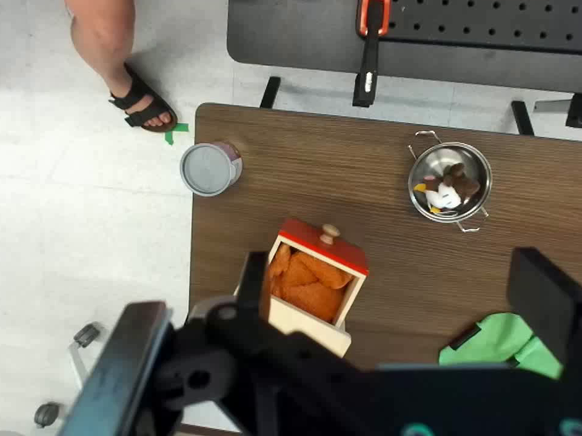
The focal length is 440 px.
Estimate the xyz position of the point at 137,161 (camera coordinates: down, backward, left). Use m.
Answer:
(-0.170, -1.384, 0.462)

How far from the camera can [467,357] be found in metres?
0.622

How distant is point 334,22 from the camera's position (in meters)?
0.543

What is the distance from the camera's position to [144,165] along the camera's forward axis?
1382mm

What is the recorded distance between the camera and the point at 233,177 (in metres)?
0.570

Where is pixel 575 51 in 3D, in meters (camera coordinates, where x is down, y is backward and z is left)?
(-0.186, -0.476, -0.315)

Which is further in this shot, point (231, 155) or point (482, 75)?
point (231, 155)

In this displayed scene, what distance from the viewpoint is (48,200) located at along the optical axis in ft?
4.810

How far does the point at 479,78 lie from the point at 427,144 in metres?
0.099

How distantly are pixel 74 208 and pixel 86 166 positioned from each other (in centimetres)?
14.6

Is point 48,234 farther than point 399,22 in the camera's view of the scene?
Yes

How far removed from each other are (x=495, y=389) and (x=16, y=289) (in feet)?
5.865

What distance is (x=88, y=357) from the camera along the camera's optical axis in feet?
5.186

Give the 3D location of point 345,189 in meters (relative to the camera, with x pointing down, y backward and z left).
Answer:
(-0.039, -0.601, -0.074)

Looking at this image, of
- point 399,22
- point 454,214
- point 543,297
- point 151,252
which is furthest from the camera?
point 151,252

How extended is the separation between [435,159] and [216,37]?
0.917 meters

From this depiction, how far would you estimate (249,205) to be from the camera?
2.065ft

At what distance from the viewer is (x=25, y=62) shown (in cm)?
136.5

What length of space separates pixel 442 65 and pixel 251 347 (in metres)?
0.511

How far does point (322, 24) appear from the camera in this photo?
54.6 centimetres

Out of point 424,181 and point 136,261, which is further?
point 136,261

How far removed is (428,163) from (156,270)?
111.5cm

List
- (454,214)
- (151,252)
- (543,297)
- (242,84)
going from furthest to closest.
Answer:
(151,252)
(242,84)
(454,214)
(543,297)
